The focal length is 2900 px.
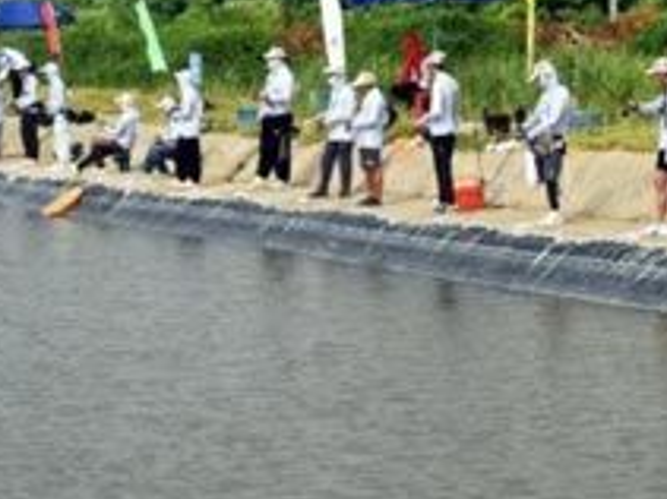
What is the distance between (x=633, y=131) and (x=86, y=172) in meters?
11.4

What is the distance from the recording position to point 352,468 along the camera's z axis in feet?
54.4

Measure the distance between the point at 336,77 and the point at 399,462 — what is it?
19.2 meters

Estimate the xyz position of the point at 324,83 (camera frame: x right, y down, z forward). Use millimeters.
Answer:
(-158, -2752, 48248)

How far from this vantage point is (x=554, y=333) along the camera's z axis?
77.1ft

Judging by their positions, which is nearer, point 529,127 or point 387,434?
point 387,434

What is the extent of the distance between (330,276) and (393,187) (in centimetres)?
658

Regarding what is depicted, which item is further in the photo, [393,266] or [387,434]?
[393,266]

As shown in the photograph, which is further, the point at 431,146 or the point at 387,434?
the point at 431,146

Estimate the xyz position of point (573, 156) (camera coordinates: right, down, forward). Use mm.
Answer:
(2767, -1075, 33401)

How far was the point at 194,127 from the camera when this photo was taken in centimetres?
3970

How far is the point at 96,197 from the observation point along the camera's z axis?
134 feet

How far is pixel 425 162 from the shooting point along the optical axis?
3589 cm

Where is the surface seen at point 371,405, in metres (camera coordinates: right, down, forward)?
(0.25, 1.04, 19.37)

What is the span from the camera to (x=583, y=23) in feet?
242

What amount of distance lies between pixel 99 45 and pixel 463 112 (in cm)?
3829

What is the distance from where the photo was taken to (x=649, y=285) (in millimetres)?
25560

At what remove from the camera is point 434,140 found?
31622mm

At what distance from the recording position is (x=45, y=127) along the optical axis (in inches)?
2115

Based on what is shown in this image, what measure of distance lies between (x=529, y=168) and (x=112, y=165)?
15650mm

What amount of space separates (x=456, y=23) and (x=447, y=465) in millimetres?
48666
